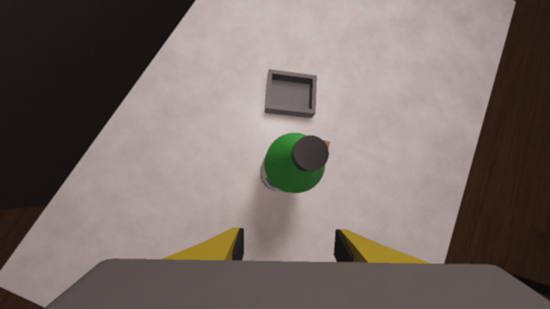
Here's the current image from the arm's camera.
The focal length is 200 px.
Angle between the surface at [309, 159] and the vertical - 90 degrees
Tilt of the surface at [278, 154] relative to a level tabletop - 61 degrees
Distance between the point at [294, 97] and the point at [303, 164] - 25 cm
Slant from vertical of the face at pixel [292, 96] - 90 degrees
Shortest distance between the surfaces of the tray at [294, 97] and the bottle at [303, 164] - 7 cm
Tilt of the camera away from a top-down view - 12 degrees
